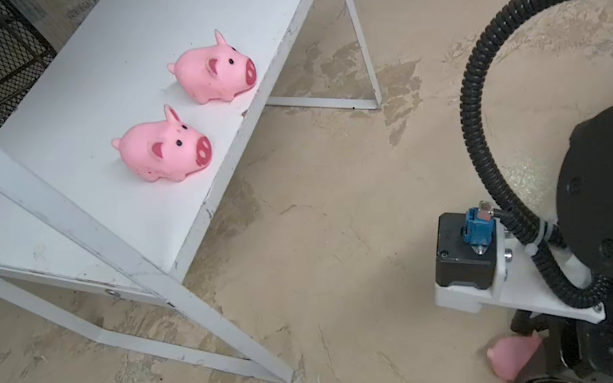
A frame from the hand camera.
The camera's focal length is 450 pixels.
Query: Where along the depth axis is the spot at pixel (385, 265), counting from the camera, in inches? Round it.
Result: 16 inches
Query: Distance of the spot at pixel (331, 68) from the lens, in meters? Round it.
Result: 0.57 meters
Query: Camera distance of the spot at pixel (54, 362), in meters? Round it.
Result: 0.48 meters
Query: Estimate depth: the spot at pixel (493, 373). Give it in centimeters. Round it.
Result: 31 centimeters
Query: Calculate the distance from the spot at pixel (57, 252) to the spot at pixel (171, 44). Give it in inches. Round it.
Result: 6 inches
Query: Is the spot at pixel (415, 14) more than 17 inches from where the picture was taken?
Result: yes
